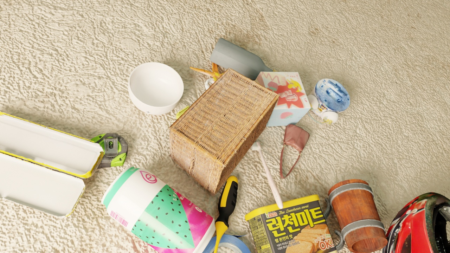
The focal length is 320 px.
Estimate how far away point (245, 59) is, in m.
0.707
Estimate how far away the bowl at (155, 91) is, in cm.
62.8
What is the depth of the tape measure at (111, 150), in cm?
55.5
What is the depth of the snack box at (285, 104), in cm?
69.1
